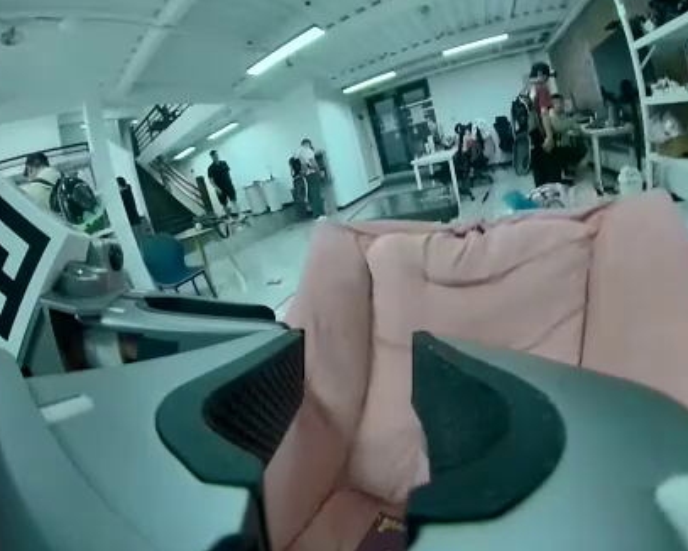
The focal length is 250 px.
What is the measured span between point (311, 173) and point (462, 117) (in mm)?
3103

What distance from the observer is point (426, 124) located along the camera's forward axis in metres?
4.072

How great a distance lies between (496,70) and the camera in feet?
10.588

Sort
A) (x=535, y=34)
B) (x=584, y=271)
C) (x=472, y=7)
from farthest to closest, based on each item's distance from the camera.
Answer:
1. (x=535, y=34)
2. (x=472, y=7)
3. (x=584, y=271)

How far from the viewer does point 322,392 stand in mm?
441

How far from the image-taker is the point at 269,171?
465.7 centimetres

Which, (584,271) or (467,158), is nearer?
(584,271)

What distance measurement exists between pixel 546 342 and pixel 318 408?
1.208 ft

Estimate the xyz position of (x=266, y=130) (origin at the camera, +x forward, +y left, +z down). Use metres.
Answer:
(4.278, 1.557, -2.716)

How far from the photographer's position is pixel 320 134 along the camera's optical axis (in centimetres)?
405.4

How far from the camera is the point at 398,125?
423.5 cm

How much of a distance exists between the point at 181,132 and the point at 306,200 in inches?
119.22

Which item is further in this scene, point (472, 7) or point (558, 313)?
point (472, 7)

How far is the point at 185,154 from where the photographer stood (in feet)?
15.775

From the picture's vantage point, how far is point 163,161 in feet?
15.934

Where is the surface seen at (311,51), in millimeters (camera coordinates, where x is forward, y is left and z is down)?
(2860, 541, -3299)

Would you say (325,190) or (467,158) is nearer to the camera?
(467,158)

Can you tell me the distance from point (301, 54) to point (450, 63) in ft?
9.157

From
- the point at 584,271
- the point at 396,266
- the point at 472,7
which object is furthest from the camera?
the point at 472,7

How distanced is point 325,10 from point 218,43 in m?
1.355

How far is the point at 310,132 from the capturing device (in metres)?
4.098

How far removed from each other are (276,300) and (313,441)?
193.7 cm

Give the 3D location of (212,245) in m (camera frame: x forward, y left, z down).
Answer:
(2.939, 1.609, -0.305)
